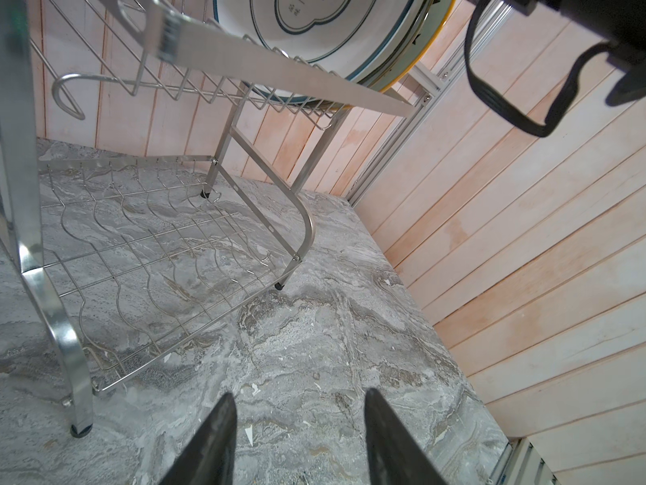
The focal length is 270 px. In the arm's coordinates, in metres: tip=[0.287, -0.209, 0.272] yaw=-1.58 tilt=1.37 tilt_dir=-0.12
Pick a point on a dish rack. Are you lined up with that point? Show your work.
Dish rack: at (107, 229)
Spot straight below the gripper: below the picture
Gap right in the picture ≈ -0.175 m
Gap up in the picture ≈ 0.267 m
Picture right, in the arm's axes = (cos(yaw), sin(yaw)) = (cos(-1.58), sin(-1.58)) = (-0.009, -1.000)
Picture up, in the arm's axes = (-sin(yaw), cos(yaw)) = (1.000, -0.009)
Move = gap right × picture right + gap up × picture up = -0.175 × (-0.009, -1.000) + 0.267 × (1.000, -0.009) = (0.269, 0.173) m
New position = tip + move = (0.287, -0.209) + (0.269, 0.173) = (0.556, -0.036) m
Length of the move = √(0.269² + 0.173²) = 0.320 m
Lined up (within 0.02 m)? 0.320 ≥ 0.02, so no
